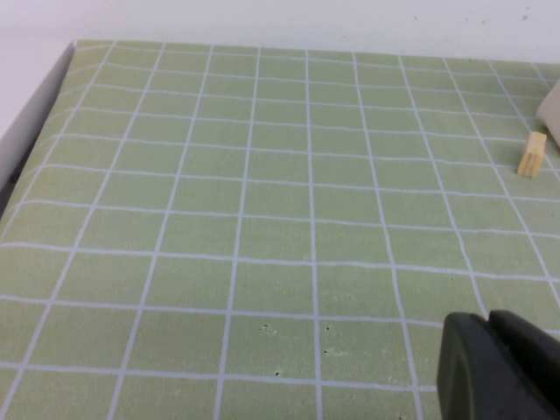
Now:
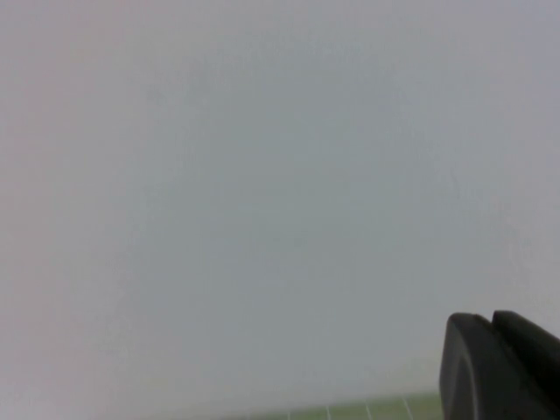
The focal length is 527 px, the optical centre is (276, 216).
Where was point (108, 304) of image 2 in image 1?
out of view
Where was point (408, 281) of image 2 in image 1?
out of view
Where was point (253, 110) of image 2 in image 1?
out of view
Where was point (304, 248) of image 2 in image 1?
out of view
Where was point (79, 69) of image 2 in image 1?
out of view
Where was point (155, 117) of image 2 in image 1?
out of view
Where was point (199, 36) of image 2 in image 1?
out of view
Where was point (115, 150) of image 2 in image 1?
out of view
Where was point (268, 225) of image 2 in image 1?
out of view
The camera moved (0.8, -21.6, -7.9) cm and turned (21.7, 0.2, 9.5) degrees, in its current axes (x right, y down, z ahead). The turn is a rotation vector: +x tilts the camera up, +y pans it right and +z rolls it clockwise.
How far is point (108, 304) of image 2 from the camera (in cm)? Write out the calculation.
Match in image 1: out of view, so can't triangulate
Estimated depth ≈ 56.0 cm
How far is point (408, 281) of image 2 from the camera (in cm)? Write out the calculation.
Match in image 1: out of view, so can't triangulate
Estimated depth ≈ 58.2 cm
